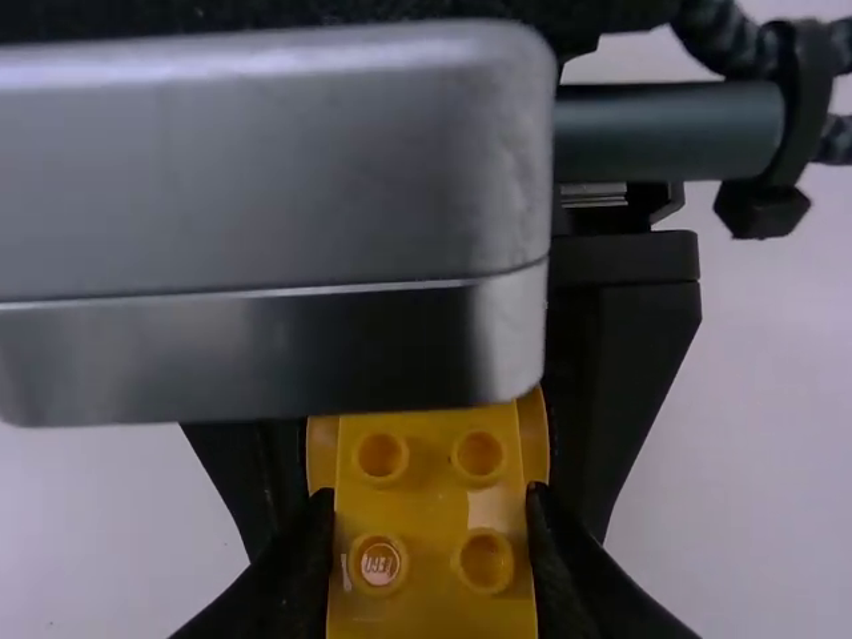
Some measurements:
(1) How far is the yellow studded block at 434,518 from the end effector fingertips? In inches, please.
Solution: Around 0.4 inches
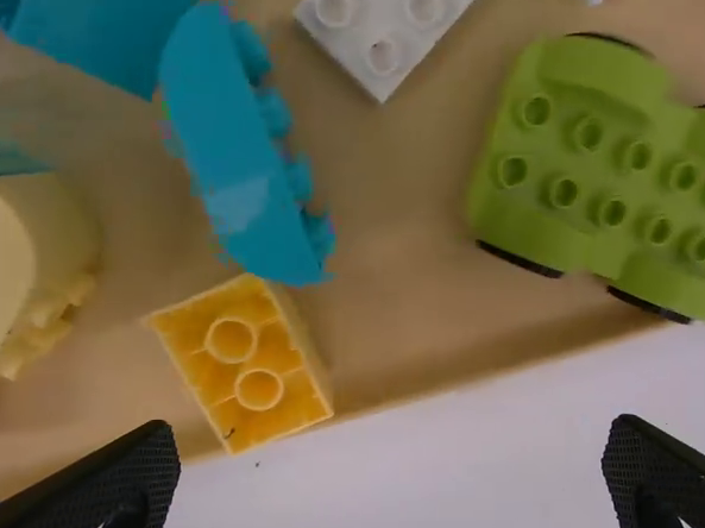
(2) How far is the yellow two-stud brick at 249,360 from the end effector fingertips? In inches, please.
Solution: Around 2.2 inches
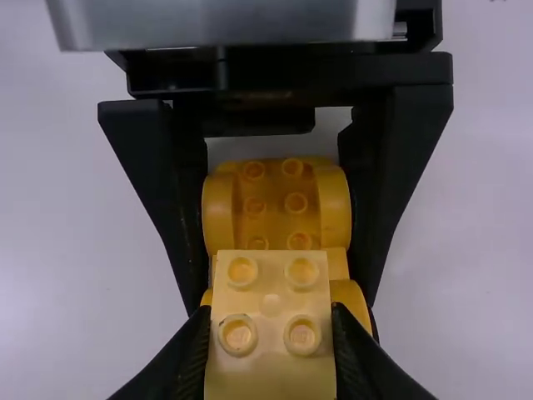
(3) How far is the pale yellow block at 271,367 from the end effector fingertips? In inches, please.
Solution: Around 0.6 inches
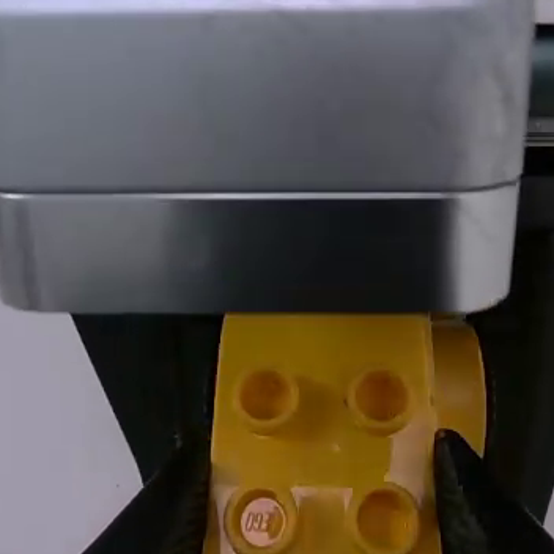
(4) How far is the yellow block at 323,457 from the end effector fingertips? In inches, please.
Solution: Around 0.5 inches
